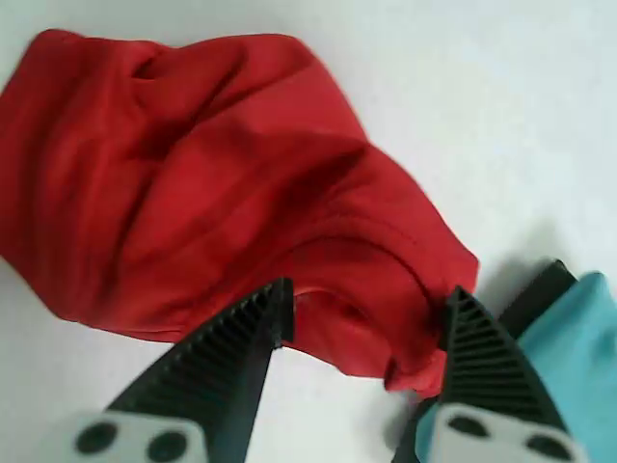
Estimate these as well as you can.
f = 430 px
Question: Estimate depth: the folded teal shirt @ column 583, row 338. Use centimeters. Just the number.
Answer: 23.1

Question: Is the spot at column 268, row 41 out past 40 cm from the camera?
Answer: No.

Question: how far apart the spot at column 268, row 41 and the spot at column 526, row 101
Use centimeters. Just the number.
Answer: 15.3

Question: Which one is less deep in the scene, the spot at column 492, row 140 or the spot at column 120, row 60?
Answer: spot at column 120, row 60

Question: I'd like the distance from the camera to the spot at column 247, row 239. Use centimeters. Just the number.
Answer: 20.0

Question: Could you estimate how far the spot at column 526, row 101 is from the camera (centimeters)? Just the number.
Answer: 25.1

